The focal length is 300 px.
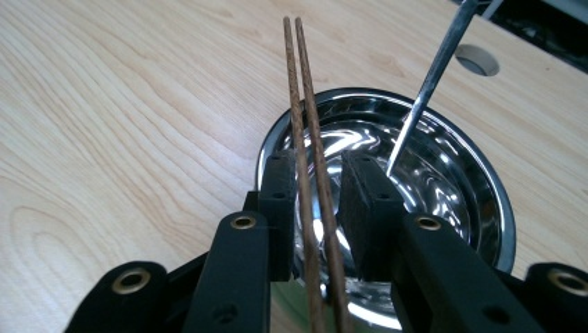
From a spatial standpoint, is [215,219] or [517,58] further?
[517,58]

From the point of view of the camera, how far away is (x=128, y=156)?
19.8cm

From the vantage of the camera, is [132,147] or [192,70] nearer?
[132,147]

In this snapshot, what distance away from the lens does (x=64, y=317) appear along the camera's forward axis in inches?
5.89

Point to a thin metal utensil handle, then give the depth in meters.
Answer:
[430,83], 0.183 meters

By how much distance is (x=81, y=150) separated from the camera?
196 mm

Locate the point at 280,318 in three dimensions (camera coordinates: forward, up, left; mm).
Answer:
(163, -82, 6)

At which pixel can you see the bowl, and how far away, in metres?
(454, 174), 0.183 metres

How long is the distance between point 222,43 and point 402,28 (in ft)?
0.629

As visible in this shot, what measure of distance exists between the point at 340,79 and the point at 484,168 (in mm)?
139

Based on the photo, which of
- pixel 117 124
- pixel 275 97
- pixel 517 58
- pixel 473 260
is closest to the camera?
pixel 473 260

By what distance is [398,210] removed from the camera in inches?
2.96

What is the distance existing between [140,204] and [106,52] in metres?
0.142

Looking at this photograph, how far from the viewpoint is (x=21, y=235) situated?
0.165 meters

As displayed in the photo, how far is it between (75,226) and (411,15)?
36.7cm

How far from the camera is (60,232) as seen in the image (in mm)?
169

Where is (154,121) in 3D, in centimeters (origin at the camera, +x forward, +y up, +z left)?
(21.5, 3.3, 9.9)

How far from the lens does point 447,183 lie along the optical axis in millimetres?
185

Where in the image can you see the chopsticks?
(296, 103)

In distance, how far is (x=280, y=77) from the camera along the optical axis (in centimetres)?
25.6
